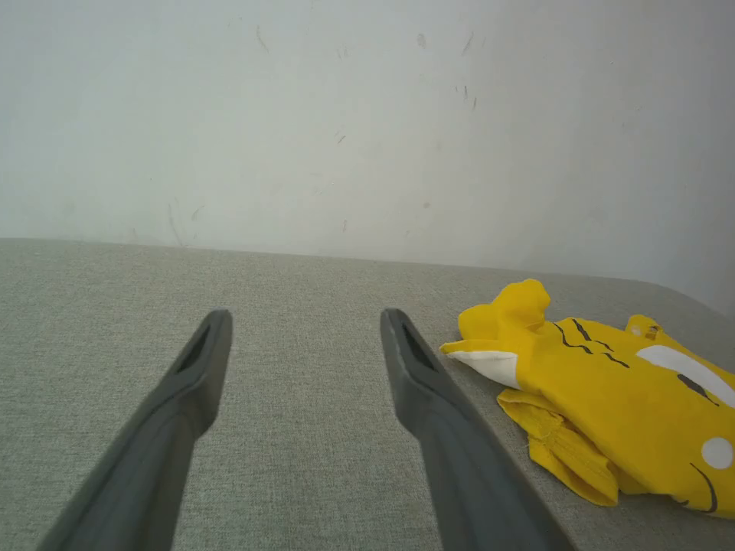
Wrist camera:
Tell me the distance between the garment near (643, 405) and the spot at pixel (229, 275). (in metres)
Somewhere around 0.341 metres.
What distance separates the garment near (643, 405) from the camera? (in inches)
Depth: 9.7 inches.
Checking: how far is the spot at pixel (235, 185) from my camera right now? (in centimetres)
The depth is 53.2 centimetres.
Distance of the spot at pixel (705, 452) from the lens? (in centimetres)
It's roughly 23.3 centimetres from the lens.
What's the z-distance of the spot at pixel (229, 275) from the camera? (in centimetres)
About 37.5 centimetres.
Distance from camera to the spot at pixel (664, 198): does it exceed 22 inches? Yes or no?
yes
